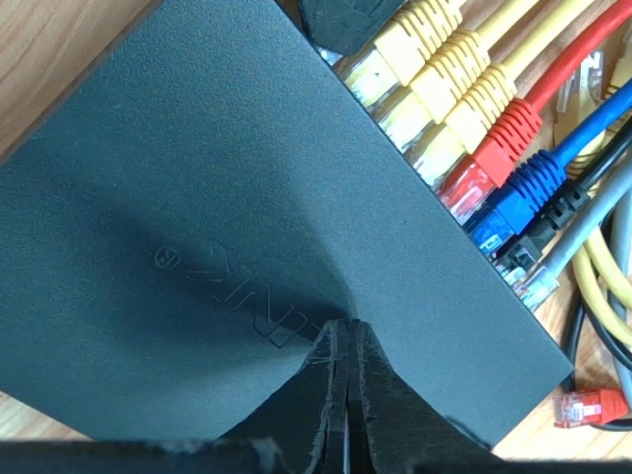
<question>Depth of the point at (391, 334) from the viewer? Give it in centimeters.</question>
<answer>The point at (391, 334) sits about 15.7 centimeters away.</answer>
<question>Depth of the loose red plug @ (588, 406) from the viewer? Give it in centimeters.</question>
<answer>The loose red plug @ (588, 406) sits about 21.3 centimeters away.</answer>
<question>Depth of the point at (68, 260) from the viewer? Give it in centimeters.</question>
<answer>The point at (68, 260) sits about 12.5 centimeters away.</answer>
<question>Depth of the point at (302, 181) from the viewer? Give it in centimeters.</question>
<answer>The point at (302, 181) sits about 13.4 centimeters away.</answer>
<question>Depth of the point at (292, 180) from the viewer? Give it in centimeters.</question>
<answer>The point at (292, 180) sits about 13.3 centimeters away.</answer>
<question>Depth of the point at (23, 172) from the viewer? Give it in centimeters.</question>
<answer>The point at (23, 172) sits about 11.6 centimeters away.</answer>
